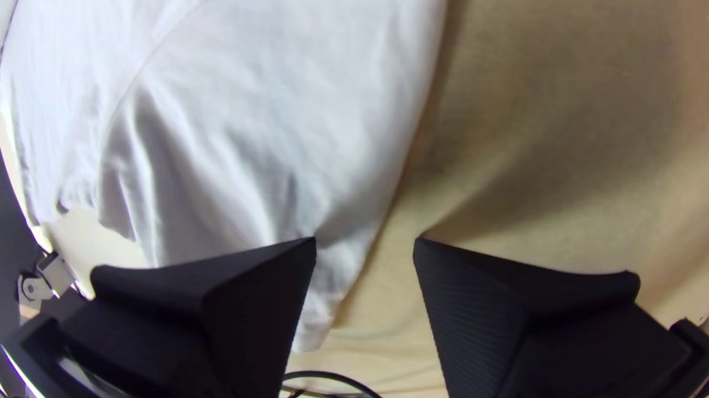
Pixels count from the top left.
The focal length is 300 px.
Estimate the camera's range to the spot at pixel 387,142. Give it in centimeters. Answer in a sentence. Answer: Seen from the camera, the spot at pixel 387,142 lies at a depth of 9.5cm.
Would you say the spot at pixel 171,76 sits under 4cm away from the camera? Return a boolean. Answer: False
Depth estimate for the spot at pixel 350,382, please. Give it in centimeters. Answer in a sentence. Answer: In this image, the depth of the spot at pixel 350,382 is roughly 20.0cm.
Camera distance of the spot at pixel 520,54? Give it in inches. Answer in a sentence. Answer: The camera sees the spot at pixel 520,54 at a depth of 2.8in.
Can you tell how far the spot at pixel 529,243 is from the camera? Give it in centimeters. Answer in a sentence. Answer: The distance between the lens and the spot at pixel 529,243 is 10.7cm.
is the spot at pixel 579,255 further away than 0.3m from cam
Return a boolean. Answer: False
